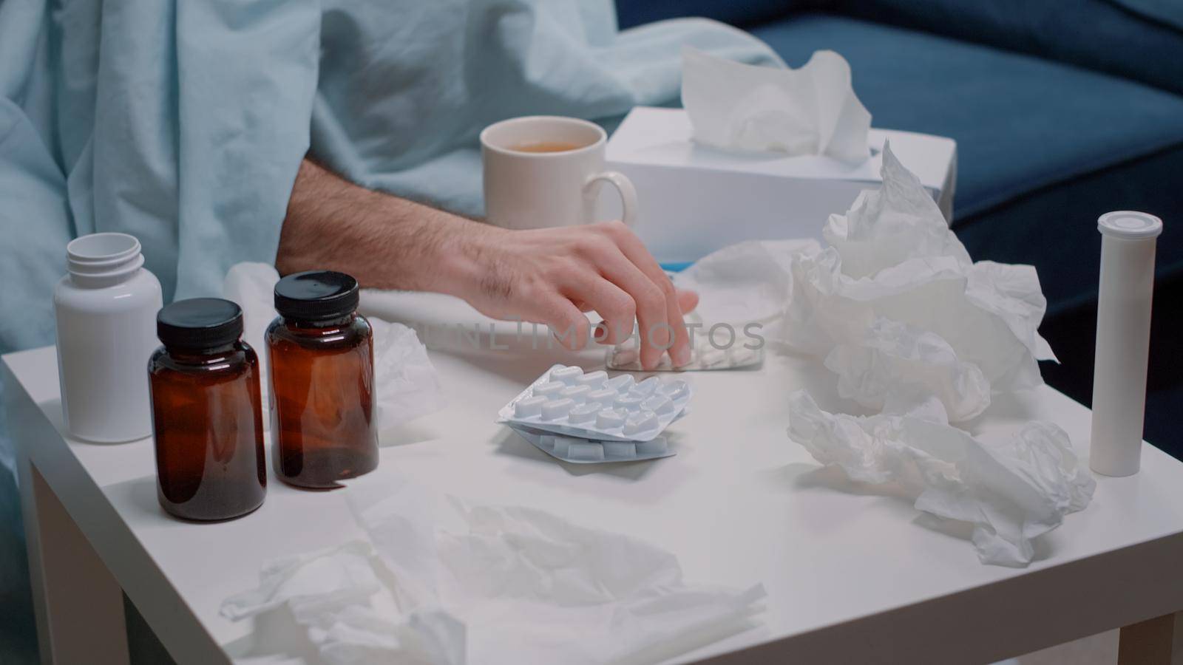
### Which sits closer to the camera, the white plastic pill bottle @ x=106, y=338 or the white tissue box @ x=749, y=185, in this frame? Answer in a sentence.
Looking at the white plastic pill bottle @ x=106, y=338 and the white tissue box @ x=749, y=185, the camera sits closer to the white plastic pill bottle.

### Kindly provide the distance between the white plastic tube container @ x=1122, y=341 and the white plastic pill bottle @ x=106, y=338. Answer in a sentence.
In the real scene, the white plastic tube container @ x=1122, y=341 and the white plastic pill bottle @ x=106, y=338 are separated by 519 millimeters, point to point.

### Depth estimate for the amber glass bottle @ x=207, y=412, please. Tell me briefly.
The amber glass bottle @ x=207, y=412 sits 943 millimeters from the camera.

